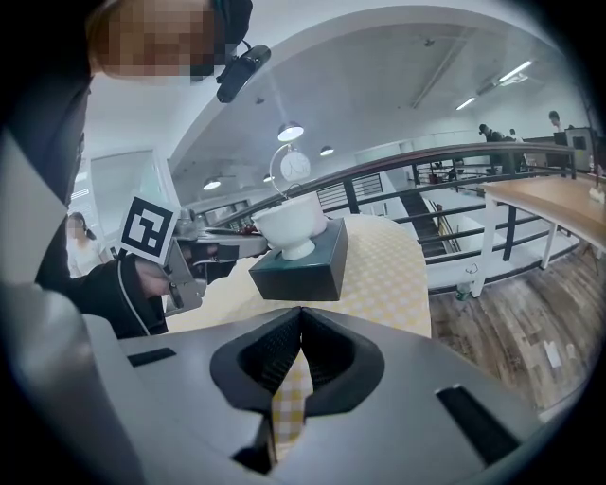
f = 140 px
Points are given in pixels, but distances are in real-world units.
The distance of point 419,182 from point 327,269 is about 6451mm.
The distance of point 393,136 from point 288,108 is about 3923mm.
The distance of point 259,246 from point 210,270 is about 83mm.
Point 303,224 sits 230mm from the camera.
